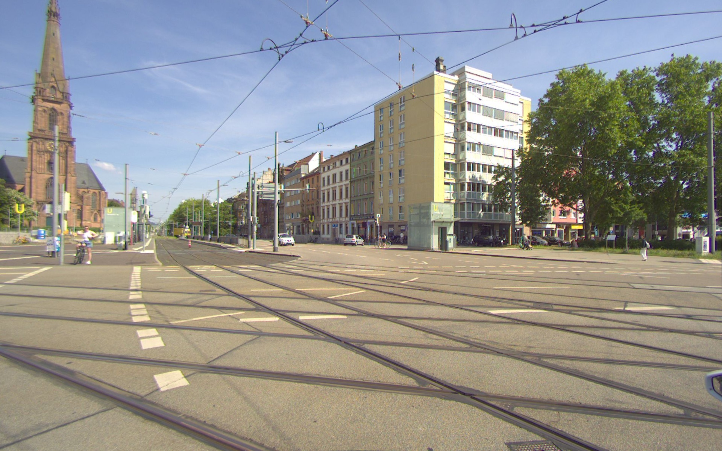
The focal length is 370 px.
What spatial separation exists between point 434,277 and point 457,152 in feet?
141

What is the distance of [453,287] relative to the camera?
10597mm

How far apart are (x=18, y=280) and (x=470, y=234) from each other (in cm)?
4995

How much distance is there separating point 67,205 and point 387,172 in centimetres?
4675

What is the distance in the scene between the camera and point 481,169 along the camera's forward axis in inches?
2184

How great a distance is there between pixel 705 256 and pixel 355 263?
24108 millimetres

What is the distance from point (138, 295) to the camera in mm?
9323

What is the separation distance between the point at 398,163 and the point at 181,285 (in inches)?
1925

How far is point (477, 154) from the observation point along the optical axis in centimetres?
5282

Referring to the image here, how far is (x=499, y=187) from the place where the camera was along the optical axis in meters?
44.0

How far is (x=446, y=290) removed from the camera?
10127 mm

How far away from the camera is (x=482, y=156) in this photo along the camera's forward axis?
2097 inches

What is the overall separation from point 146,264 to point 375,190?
48.1 meters

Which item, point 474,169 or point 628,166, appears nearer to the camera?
point 628,166

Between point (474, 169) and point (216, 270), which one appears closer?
point (216, 270)

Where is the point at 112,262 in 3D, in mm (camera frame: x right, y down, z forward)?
(-13018, 1684, 19150)

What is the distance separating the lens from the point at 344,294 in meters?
9.24

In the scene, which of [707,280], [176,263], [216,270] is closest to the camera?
[707,280]

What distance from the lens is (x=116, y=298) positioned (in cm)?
887

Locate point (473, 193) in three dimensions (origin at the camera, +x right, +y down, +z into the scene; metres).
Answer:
(15.55, -4.66, 52.33)

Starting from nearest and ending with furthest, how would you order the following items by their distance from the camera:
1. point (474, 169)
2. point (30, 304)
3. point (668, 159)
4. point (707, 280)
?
point (30, 304) → point (707, 280) → point (668, 159) → point (474, 169)

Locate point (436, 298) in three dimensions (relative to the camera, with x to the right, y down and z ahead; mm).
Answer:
(1736, 1606, 8809)

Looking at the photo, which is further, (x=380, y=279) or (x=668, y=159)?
(x=668, y=159)
